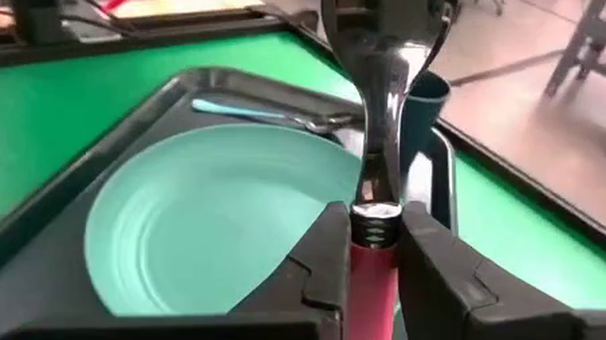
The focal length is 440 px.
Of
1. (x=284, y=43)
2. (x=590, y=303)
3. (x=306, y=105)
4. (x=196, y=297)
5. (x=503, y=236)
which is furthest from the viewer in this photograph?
(x=284, y=43)

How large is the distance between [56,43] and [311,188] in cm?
38.4

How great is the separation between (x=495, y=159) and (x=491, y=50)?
292.9cm

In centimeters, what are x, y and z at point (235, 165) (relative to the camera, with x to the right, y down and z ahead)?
(-6.7, -0.5, 45.2)

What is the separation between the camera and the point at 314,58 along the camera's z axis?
0.696 m

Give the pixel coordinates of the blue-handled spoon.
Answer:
(270, 115)

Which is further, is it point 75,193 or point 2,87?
point 2,87

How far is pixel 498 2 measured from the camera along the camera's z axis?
13.236ft

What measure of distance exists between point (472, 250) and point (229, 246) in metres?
0.317

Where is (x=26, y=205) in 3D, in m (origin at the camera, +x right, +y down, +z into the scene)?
(-0.221, 0.028, 0.371)

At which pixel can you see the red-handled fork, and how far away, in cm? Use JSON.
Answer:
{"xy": [377, 75], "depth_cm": 9.5}

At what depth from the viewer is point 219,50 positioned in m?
0.661

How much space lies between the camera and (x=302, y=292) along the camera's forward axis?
64mm

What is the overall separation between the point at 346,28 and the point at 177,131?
1.390 feet

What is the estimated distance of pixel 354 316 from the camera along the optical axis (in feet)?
0.319

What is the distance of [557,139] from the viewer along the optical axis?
2.230 meters

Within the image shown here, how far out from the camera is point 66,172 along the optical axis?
1.337 ft

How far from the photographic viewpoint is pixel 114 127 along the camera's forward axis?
0.465 metres

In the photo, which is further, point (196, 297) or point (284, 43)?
point (284, 43)
